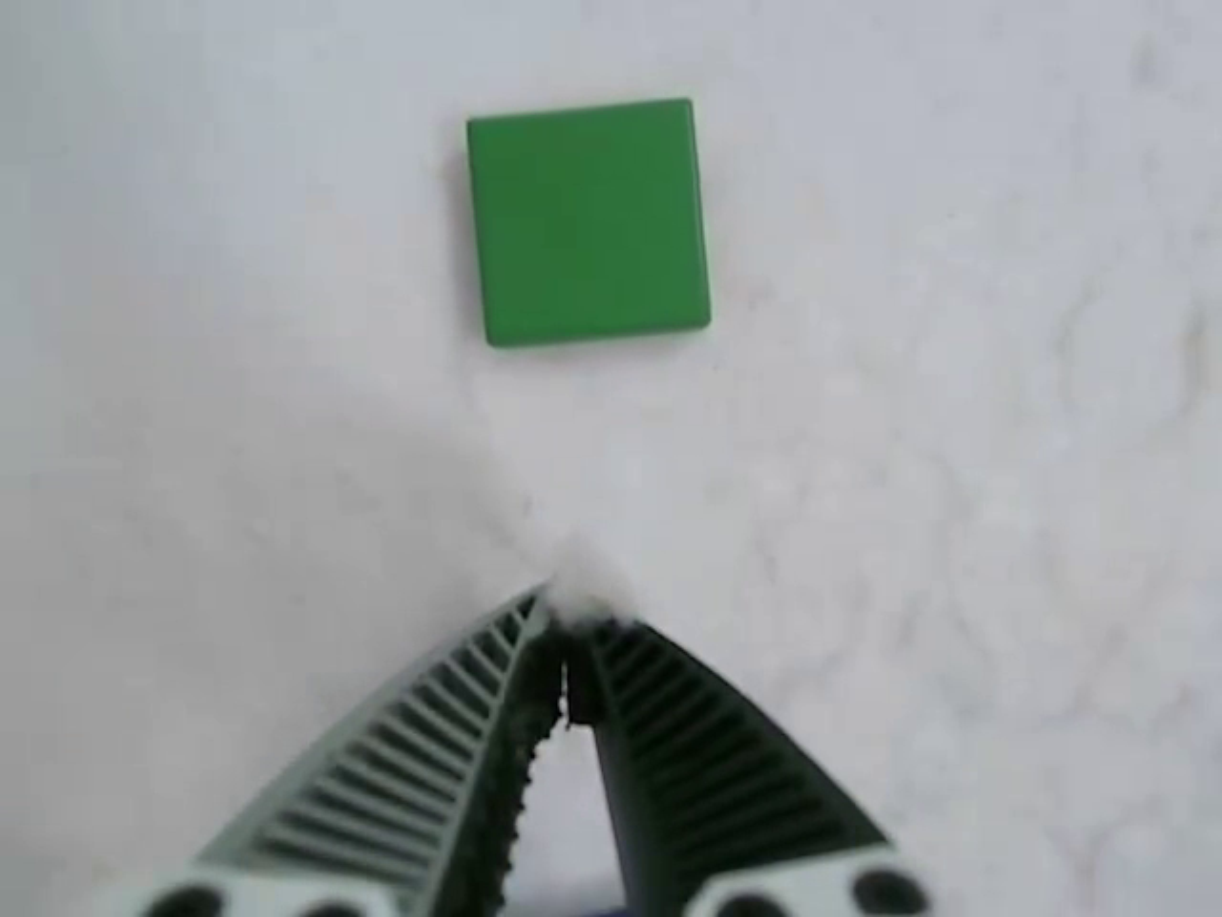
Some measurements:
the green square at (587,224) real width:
0.035 metres
